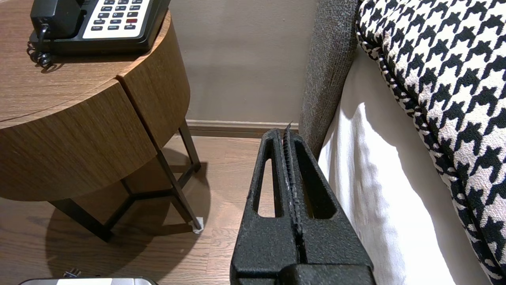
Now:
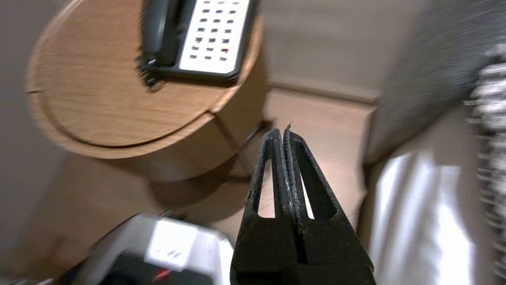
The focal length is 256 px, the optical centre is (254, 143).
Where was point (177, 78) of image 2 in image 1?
[78, 56]
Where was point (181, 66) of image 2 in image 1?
[82, 37]
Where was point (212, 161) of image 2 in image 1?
[127, 158]
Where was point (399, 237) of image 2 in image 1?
[338, 194]
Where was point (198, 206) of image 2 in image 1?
[122, 272]
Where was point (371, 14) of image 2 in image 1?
[272, 36]
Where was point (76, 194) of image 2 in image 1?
out of view
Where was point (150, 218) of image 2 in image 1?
[45, 282]
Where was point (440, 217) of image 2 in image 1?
[363, 139]
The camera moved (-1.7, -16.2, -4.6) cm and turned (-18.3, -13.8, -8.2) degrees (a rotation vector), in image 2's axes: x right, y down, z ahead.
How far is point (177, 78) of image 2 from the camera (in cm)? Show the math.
Match in image 1: (78, 56)
Lens distortion: small
Without the rotation = (78, 56) rotated by (18.3, 13.8, 8.2) degrees = (155, -54)
Disparity in y = -54 − 78 = -132 px
Pixels from centre = -54 − 143 = -197 px
Depth = (focal length × move down − pixels from centre × move ahead) ÷ disparity = (256 × (-16.2) − (-197) × (-4.6)) ÷ (-132) = (-4147.2 − 906.2) ÷ (-132) = -5053.4 ÷ (-132) = 38.3 cm
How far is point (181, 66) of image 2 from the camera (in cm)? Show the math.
Match in image 1: (82, 37)
Lens distortion: small
Without the rotation = (82, 37) rotated by (18.3, 13.8, 8.2) degrees = (158, -78)
Disparity in y = -78 − 66 = -144 px
Pixels from centre = -78 − 143 = -221 px
Depth = (focal length × move down − pixels from centre × move ahead) ÷ disparity = (256 × (-16.2) − (-221) × (-4.6)) ÷ (-144) = (-4147.2 − 1016.6) ÷ (-144) = -5163.8 ÷ (-144) = 35.9 cm
